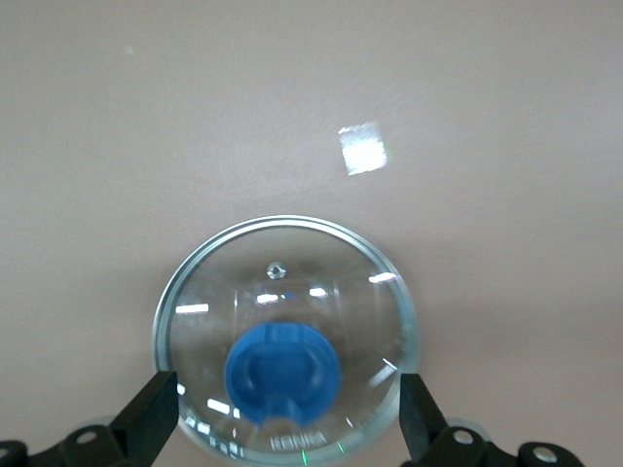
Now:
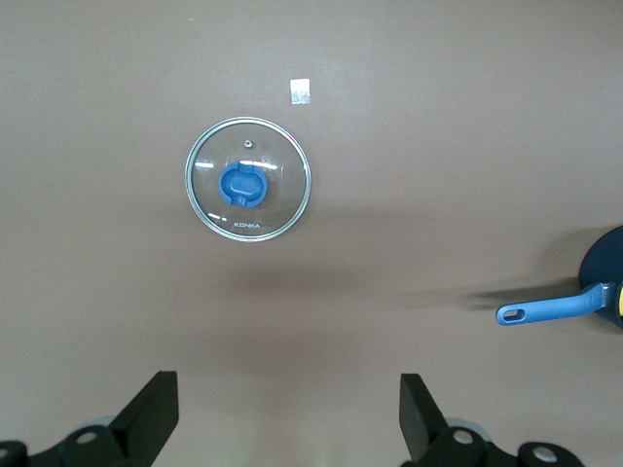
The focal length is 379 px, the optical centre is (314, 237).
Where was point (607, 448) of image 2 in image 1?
out of view
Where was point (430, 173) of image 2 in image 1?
out of view
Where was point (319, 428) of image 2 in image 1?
out of view
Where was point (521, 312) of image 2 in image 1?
out of view
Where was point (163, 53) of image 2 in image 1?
[80, 125]
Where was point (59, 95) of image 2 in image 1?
out of view
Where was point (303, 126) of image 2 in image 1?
[379, 215]
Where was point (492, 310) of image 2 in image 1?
out of view
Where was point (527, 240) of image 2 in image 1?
out of view
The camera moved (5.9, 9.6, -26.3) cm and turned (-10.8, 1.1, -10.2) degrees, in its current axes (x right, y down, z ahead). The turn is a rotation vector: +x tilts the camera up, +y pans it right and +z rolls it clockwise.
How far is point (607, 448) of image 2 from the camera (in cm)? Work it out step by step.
Same point in image 1: out of view, so can't triangulate
Depth ≈ 65.6 cm
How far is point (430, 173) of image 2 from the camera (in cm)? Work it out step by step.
Same point in image 1: out of view, so can't triangulate
Depth ≈ 52.9 cm
